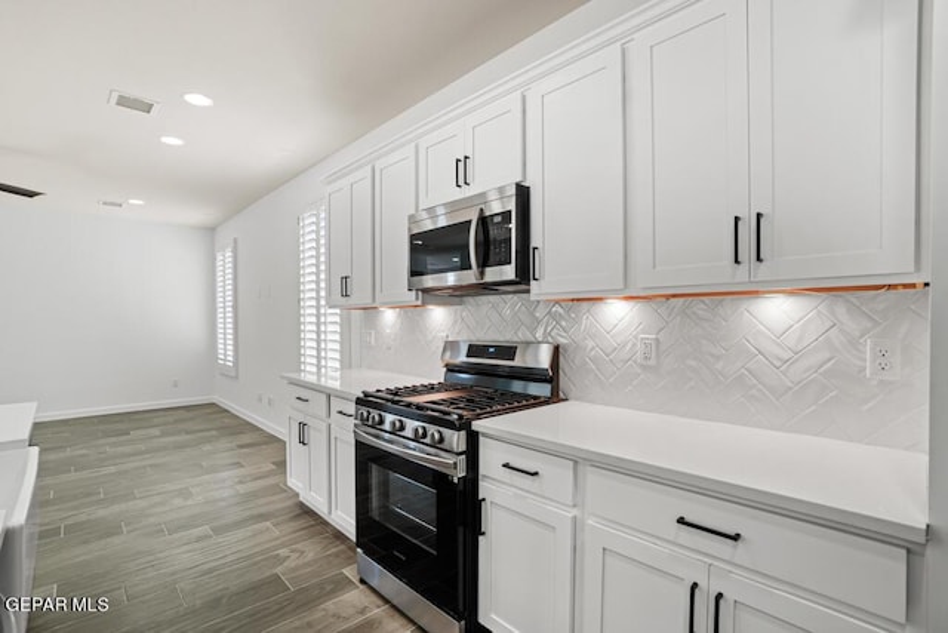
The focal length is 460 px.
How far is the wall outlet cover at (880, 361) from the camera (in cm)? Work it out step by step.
Edge pixels: (882, 338), (882, 379)
True span: about 12.9 cm
Apparent span = 379 - 338 = 41 px
Distance from the camera = focal length * true span / apparent span = 460 * 12.9 / 41 = 144.7 cm
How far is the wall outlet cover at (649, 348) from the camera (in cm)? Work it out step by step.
Edge pixels: (648, 334), (648, 366)
True span: about 13.5 cm
Apparent span = 366 - 334 = 32 px
Distance from the camera = focal length * true span / apparent span = 460 * 13.5 / 32 = 194.1 cm
